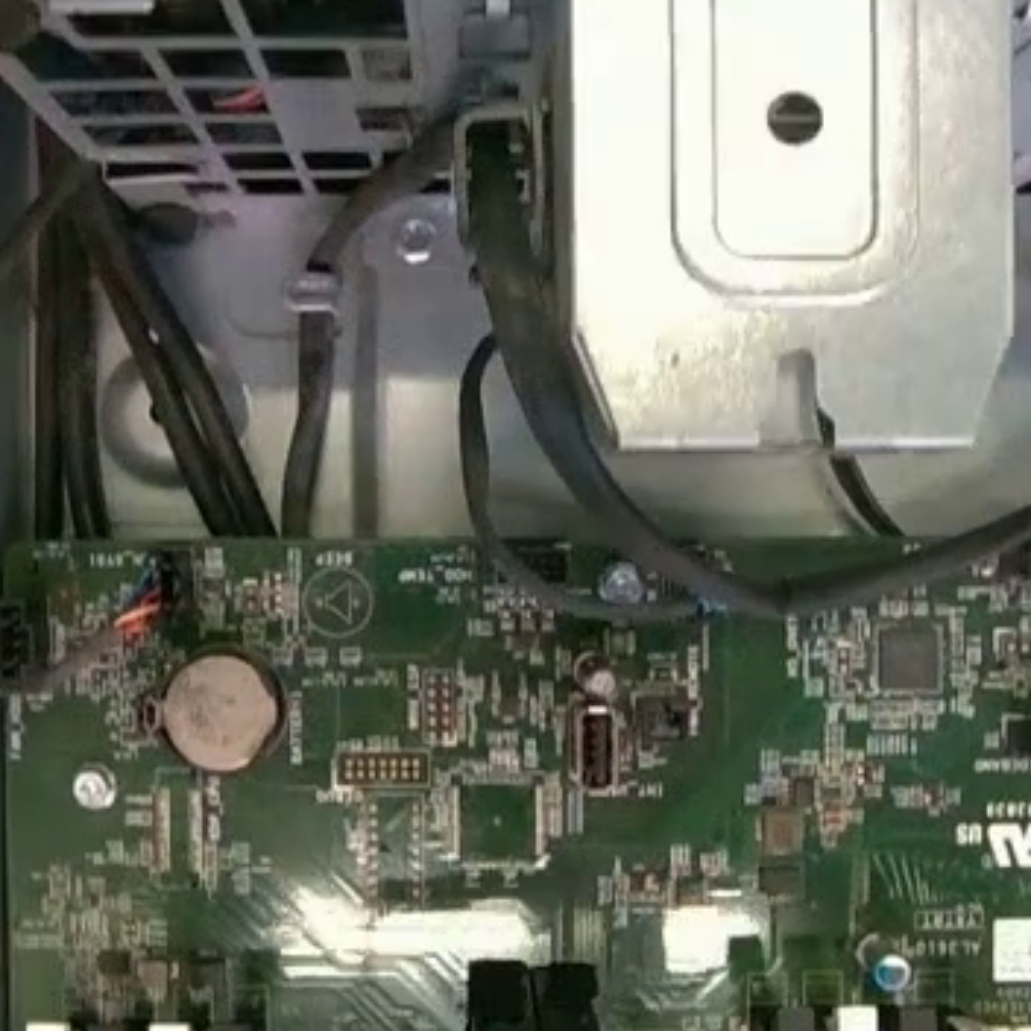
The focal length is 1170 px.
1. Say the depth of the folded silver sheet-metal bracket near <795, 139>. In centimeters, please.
12.6 cm
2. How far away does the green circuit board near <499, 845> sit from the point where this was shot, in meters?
0.208 m
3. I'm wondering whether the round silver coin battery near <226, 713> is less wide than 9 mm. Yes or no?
No
